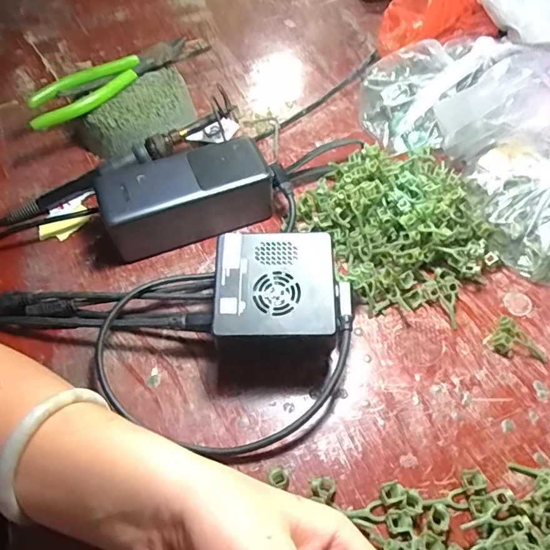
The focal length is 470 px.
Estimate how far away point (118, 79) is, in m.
0.41
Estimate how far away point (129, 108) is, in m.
0.40
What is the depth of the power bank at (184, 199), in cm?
37.3
